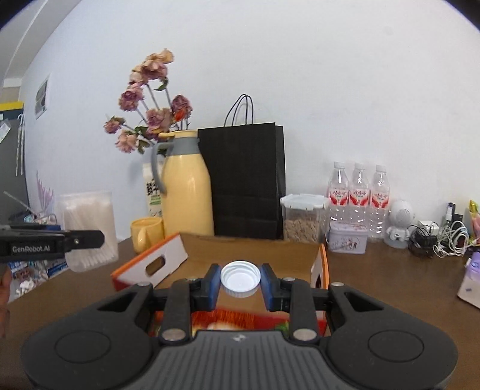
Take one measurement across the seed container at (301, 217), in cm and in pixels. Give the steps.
Real size ≈ 12.2 cm
Edge pixels: (282, 216), (327, 221)
Apparent size = √((327 - 282)² + (221 - 216)²) = 45 px
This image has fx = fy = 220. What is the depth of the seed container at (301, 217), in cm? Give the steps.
Distance = focal length · real size / apparent size = 220 · 12.2 / 45 = 59.6 cm
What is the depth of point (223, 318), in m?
0.26
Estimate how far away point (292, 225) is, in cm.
57.6
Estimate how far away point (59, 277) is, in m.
0.41
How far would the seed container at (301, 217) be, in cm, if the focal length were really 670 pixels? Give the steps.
Distance = focal length · real size / apparent size = 670 · 12.2 / 45 = 181.6 cm
